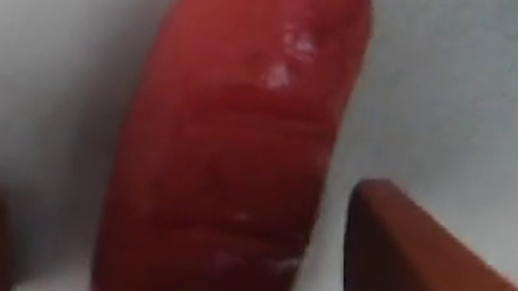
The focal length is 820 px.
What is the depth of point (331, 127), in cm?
9.6
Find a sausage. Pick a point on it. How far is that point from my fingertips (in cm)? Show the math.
Where the fingertips would meet: pixel (178, 246), depth ≈ 12.0 cm
Sausage: pixel (253, 72), depth ≈ 9.5 cm
Ahead = object depth - fingertip depth = 9.5 - 12.0 = -2.5 cm
Right of the fingertips ≈ 0.8 cm
Down from the fingertips ≈ -2.7 cm
Straight-line distance = √(ahead² + right² + down²) = √((-2.5)² + 0.8² + (-2.7)²) = 3.8 cm
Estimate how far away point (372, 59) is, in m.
0.124
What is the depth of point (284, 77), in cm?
9.4
